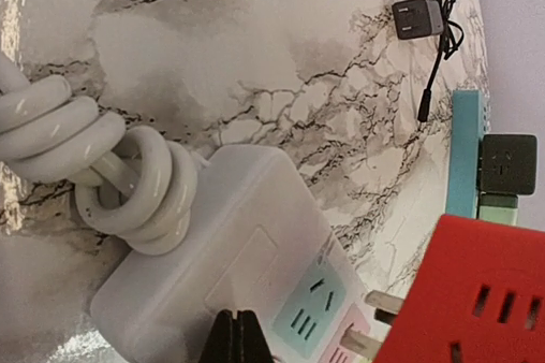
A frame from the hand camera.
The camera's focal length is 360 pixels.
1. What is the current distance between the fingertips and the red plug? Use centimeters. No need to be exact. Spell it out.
six centimetres
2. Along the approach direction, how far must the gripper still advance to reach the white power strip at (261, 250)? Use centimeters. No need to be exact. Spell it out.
two centimetres
